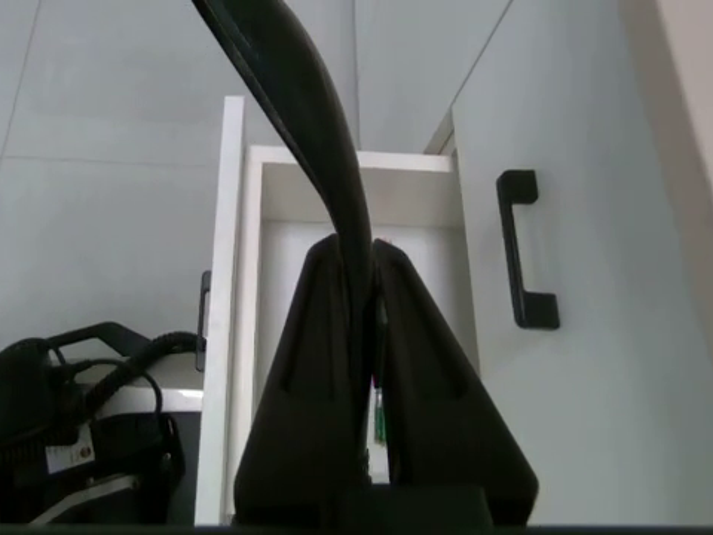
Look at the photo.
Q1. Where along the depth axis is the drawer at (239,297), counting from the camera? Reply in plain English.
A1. From where the picture was taken, the drawer at (239,297) is about 40.6 cm away.

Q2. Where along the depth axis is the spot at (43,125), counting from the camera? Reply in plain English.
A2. From where the picture was taken, the spot at (43,125) is about 99.5 cm away.

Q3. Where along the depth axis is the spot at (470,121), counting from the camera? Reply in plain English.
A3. From where the picture was taken, the spot at (470,121) is about 43.5 cm away.

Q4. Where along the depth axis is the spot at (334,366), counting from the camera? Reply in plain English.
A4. From where the picture was taken, the spot at (334,366) is about 8.5 cm away.

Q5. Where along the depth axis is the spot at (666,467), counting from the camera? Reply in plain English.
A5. From where the picture was taken, the spot at (666,467) is about 21.5 cm away.

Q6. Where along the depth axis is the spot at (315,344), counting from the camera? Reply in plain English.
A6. From where the picture was taken, the spot at (315,344) is about 8.9 cm away.

